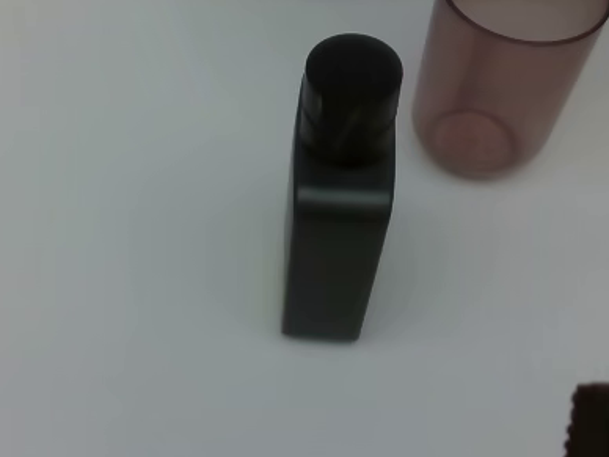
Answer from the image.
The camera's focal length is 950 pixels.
end effector to the dark pump bottle axial ... 18.4 centimeters.
the mauve cup offset from gripper (L/R) ... Right 10.3 centimeters.
the dark pump bottle lateral position vs fingertips ... Right 3.2 centimeters.
